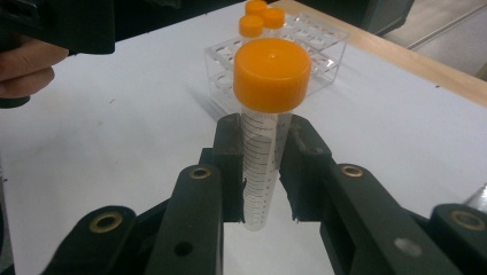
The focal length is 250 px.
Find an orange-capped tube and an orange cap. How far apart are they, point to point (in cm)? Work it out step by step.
Orange-capped tube: pixel (272, 62), depth ~ 6.4 cm
Orange cap: pixel (250, 22), depth ~ 21.1 cm
Difference across the image ~ 7.8 cm
Depth difference = 21.1 - 6.4 = 14.7 cm
Straight-line distance = sqrt(difference across the image**2 + depth difference**2) = sqrt(7.8**2 + 14.7**2) = 16.6 cm
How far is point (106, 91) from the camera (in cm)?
34.3
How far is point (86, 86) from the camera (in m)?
0.35
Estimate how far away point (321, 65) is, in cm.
32.3
